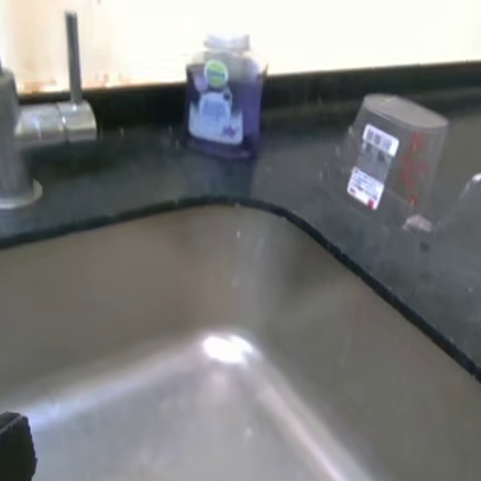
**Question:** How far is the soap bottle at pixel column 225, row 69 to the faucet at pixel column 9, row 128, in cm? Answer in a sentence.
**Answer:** A straight line from the soap bottle at pixel column 225, row 69 to the faucet at pixel column 9, row 128 would be 20.9 centimeters long.

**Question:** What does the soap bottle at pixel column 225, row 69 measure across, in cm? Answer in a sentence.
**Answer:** The soap bottle at pixel column 225, row 69 has a width of 7.3 centimeters.

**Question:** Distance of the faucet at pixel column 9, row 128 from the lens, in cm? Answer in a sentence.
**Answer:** The faucet at pixel column 9, row 128 has a depth from the camera of 35.7 centimeters.

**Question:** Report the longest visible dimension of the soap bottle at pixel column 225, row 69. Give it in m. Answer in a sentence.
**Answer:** The span of the soap bottle at pixel column 225, row 69 along its longest direction is 0.113 meters.

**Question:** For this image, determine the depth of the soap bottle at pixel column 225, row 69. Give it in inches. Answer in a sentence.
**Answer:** From the lens, the soap bottle at pixel column 225, row 69 is about 18.8 inches away.

